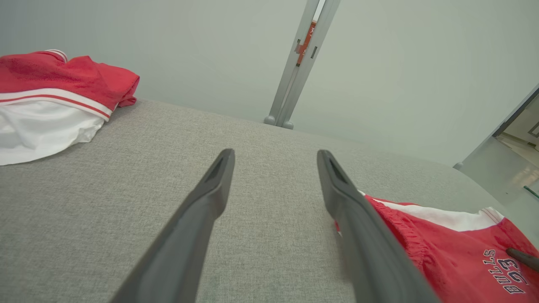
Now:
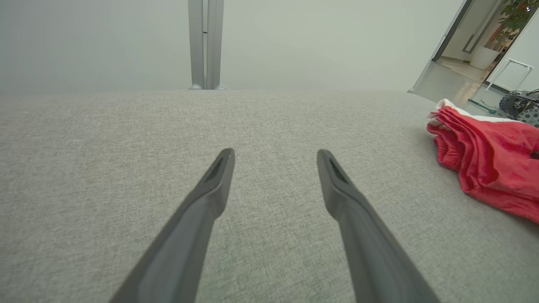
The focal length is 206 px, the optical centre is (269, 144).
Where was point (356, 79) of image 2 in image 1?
[407, 142]
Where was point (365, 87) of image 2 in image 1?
[414, 151]
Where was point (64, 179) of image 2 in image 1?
[230, 178]
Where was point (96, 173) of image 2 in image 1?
[246, 179]
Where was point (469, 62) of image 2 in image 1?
[534, 146]
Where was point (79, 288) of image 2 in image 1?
[250, 239]
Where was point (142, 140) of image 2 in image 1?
[264, 164]
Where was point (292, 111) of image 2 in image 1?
[355, 166]
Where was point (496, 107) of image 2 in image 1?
out of view
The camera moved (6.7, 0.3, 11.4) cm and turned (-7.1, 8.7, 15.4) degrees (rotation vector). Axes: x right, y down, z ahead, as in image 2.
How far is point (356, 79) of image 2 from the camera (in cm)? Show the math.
Match in image 1: (407, 142)
Lens distortion: small
With the camera's turn undone = (407, 142) rotated by (7.1, -8.7, -15.4) degrees = (360, 87)
Disparity in y = 87 - 79 = 8 px, too small to triangulate
Estimated depth ~ 82.0 cm
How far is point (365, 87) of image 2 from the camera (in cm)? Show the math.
Match in image 1: (414, 151)
Lens distortion: small
With the camera's turn undone = (414, 151) rotated by (7.1, -8.7, -15.4) degrees = (367, 94)
Disparity in y = 94 - 87 = 7 px, too small to triangulate
Estimated depth ~ 87.0 cm
